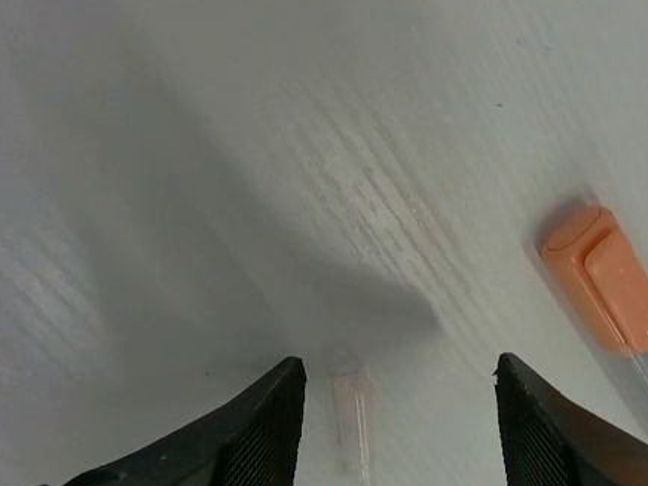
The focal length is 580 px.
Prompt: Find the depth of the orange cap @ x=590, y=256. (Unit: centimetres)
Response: The range from the camera to the orange cap @ x=590, y=256 is 16 cm.

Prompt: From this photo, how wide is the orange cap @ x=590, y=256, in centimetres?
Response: The width across the orange cap @ x=590, y=256 works out to 2 cm.

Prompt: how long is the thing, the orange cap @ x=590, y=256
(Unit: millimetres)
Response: The longest side of the orange cap @ x=590, y=256 is approximately 48 mm.

